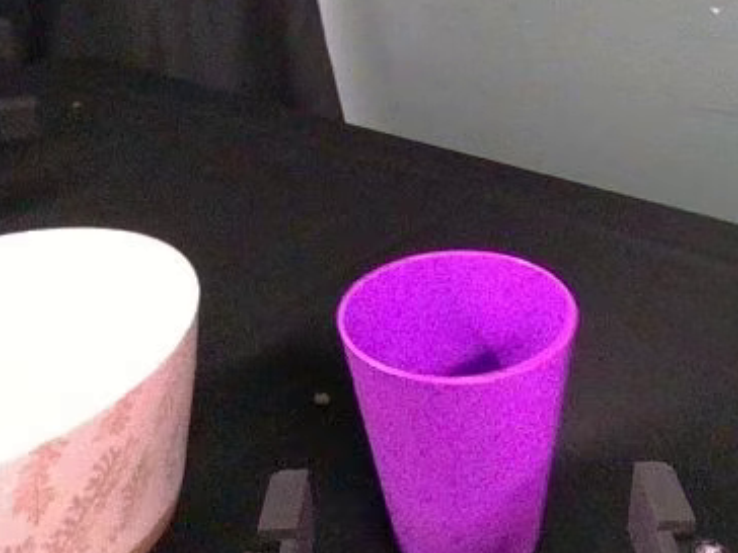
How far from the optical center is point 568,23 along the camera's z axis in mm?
759

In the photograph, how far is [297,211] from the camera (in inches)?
18.88

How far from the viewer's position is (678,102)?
2.350 ft

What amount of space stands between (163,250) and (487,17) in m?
0.637

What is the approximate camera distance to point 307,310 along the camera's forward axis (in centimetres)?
38.4

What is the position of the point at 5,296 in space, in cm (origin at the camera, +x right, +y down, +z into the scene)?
(-13.2, 0.7, 30.0)

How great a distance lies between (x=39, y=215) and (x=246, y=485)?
0.298m

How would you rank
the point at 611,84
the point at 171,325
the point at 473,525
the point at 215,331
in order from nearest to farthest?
1. the point at 473,525
2. the point at 171,325
3. the point at 215,331
4. the point at 611,84

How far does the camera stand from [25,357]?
30.6 cm

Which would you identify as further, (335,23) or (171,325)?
(335,23)

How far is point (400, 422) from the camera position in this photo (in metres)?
0.211

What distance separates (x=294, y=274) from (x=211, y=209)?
105 mm

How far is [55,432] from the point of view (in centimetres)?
19.9

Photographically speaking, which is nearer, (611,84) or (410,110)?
(611,84)

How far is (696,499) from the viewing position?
0.266 m

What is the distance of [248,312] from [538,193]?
7.17 inches

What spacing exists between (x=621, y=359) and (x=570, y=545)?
96 mm

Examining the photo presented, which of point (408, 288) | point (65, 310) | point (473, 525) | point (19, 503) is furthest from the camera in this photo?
point (65, 310)

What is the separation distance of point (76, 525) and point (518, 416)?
120mm

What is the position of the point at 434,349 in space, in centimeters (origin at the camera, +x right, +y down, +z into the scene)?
(2.1, 2.3, 26.0)

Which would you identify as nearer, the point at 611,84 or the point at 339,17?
the point at 611,84

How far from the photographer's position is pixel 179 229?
476 millimetres

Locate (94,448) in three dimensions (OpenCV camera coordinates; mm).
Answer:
(-69, 43, 209)
